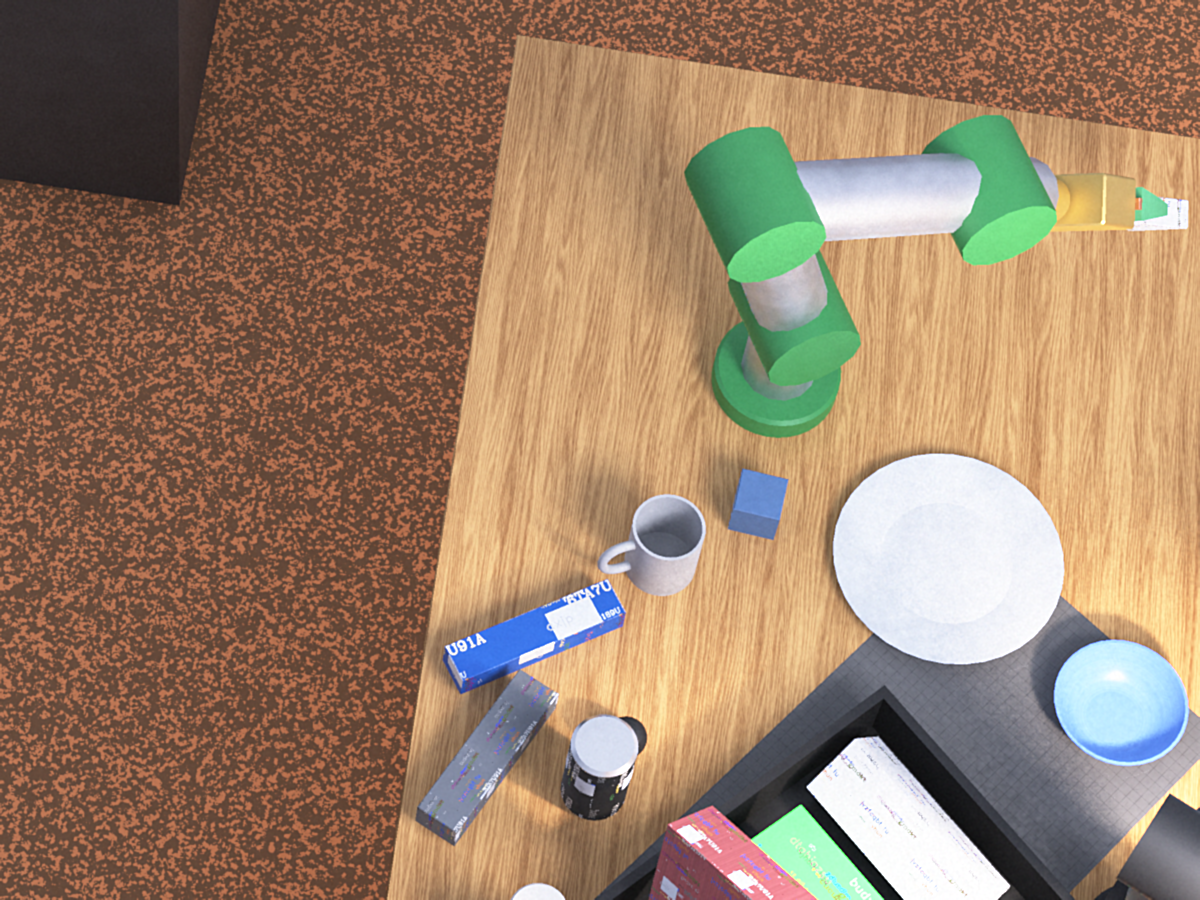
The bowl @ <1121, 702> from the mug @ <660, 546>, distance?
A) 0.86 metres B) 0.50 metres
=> B
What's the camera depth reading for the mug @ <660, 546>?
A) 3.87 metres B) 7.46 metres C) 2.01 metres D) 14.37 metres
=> A
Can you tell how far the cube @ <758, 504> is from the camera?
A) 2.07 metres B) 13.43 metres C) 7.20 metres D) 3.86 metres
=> D
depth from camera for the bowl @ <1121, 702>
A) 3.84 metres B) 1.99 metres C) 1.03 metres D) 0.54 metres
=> A
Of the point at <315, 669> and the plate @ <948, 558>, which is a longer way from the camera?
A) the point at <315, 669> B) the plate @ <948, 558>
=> A
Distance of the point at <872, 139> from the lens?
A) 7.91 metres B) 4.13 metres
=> B
